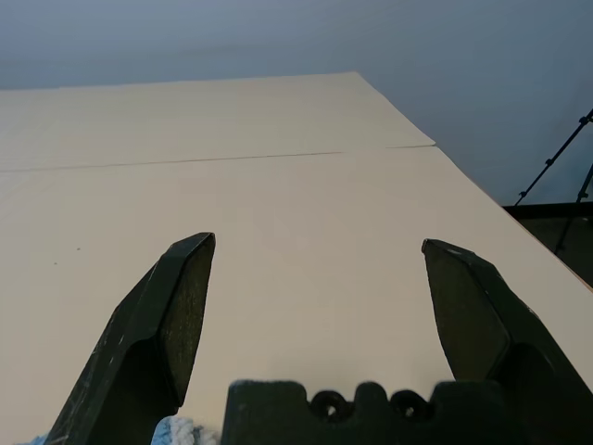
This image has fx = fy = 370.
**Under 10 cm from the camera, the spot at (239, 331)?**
no

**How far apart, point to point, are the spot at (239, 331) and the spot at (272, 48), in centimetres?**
71.1 cm

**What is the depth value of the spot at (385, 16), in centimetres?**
79.0 cm

